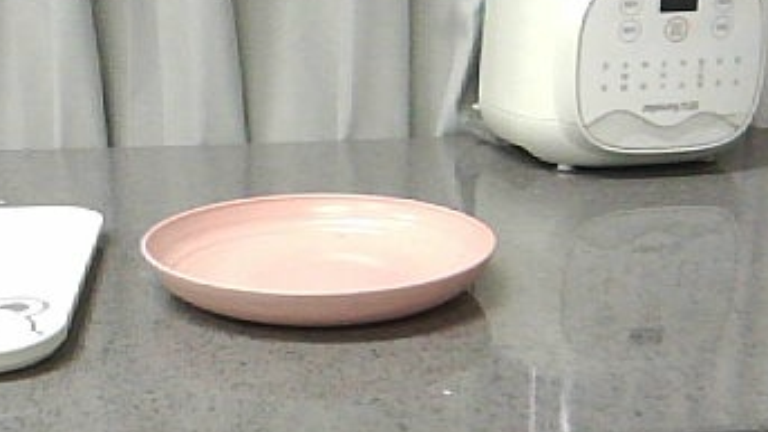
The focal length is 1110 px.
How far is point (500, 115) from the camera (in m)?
0.930
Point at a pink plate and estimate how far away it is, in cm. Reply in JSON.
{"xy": [314, 258], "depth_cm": 66.7}
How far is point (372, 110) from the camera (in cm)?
104.6
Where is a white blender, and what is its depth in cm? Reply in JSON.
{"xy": [623, 25], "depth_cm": 81.7}
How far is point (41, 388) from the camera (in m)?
0.506
